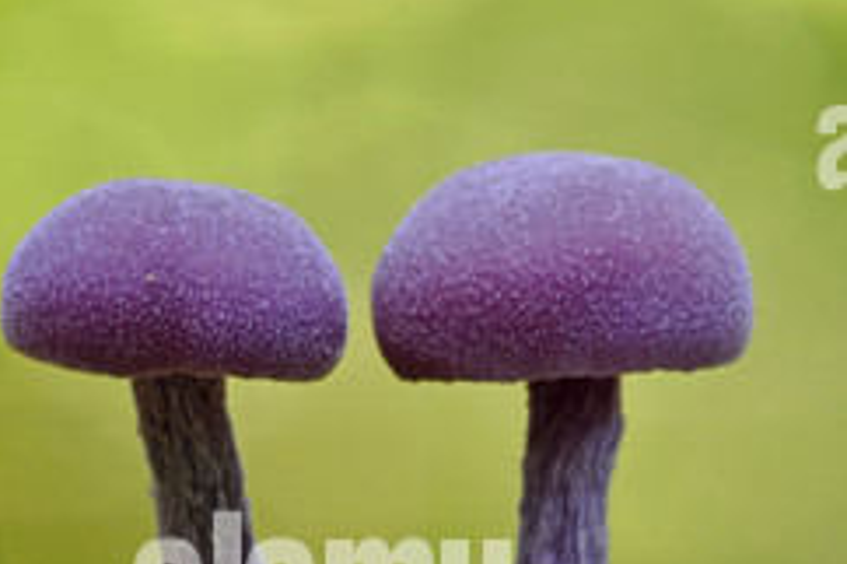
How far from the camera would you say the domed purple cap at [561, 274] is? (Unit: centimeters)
12.8
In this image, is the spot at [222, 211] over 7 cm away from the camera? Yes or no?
yes
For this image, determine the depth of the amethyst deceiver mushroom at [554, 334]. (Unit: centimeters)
12.8
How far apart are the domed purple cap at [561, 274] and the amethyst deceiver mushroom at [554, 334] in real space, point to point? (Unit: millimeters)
3
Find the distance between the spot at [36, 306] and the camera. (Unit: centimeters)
13.1
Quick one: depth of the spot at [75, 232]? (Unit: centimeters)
13.1
